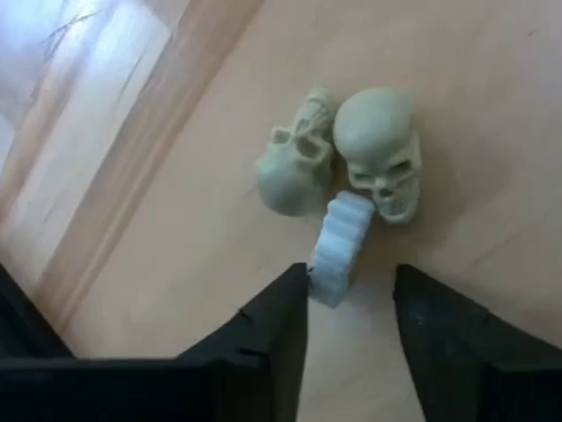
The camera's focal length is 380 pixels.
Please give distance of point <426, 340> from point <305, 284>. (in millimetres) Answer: ~31 mm.
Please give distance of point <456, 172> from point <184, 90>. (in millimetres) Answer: ~90 mm.
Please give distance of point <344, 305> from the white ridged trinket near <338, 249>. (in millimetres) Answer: ~28 mm.
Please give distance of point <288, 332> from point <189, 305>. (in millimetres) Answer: ~86 mm.
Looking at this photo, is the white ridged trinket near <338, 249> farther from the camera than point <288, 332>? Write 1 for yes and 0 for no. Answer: 1
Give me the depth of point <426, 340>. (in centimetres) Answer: ~7.9 cm.
